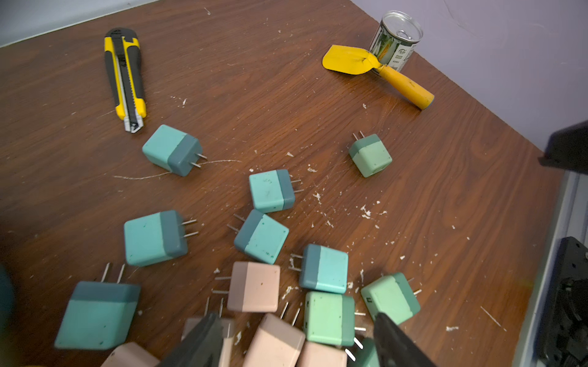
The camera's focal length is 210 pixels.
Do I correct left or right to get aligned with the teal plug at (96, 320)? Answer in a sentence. In the photo, the teal plug at (96, 320) is found to the left of the gripper.
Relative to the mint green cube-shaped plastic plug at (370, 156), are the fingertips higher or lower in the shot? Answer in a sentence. The fingertips are lower in the shot.
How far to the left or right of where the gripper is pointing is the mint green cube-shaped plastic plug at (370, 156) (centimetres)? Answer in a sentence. Measured left/right from the fingertips, the mint green cube-shaped plastic plug at (370, 156) sits 10.3 centimetres to the right.
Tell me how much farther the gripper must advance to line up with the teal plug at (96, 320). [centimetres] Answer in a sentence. The fingertips would draw even with the teal plug at (96, 320) after a forward move of 4.2 centimetres.
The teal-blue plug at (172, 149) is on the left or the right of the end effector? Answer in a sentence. To center on the teal-blue plug at (172, 149), the arm must translate left.
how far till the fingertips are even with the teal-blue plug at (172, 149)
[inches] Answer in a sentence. The along-axis distance from the fingertips to the teal-blue plug at (172, 149) works out to 6.4 inches.
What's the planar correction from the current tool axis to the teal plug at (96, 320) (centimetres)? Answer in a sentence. In the tool frame, pointing the fingers straight at the teal plug at (96, 320) calls for a shift of 15.6 centimetres to the left and 6.4 centimetres down.
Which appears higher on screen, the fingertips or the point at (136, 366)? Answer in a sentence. The fingertips are higher in the image.
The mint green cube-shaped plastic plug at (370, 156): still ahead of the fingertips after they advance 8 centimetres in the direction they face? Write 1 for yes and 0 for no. 1
